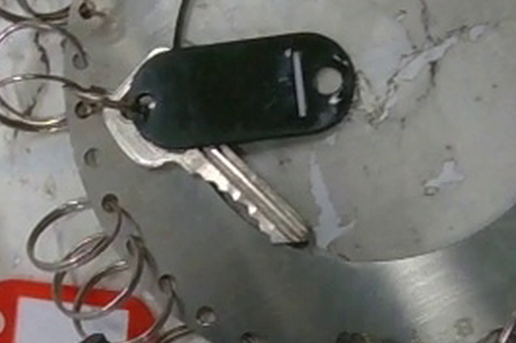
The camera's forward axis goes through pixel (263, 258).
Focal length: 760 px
Camera-frame coordinates of the red tag (x right, y up, z backward), in inches? [-2.3, -0.7, -7.2]
position of the black-tagged key wrt camera, x right, y up, z backward, units inches? [-0.1, 1.4, -6.4]
